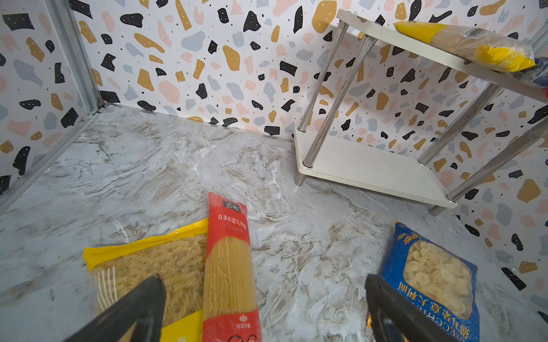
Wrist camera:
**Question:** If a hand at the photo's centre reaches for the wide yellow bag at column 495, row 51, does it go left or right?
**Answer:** Right

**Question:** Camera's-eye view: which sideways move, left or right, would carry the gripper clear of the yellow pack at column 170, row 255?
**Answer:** Right

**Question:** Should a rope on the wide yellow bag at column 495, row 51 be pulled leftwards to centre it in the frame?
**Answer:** Yes

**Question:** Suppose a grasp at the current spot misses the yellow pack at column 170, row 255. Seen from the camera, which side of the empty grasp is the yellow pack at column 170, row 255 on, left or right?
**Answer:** Left

